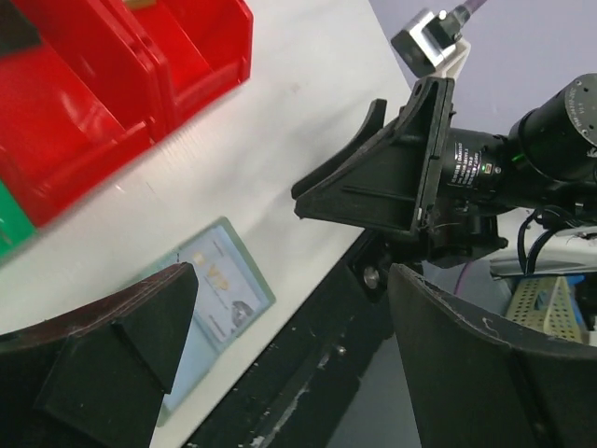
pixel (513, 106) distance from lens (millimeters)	621
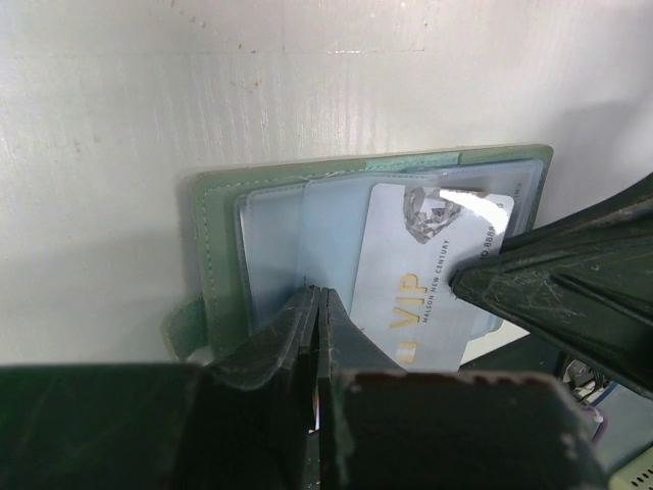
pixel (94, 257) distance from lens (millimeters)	111
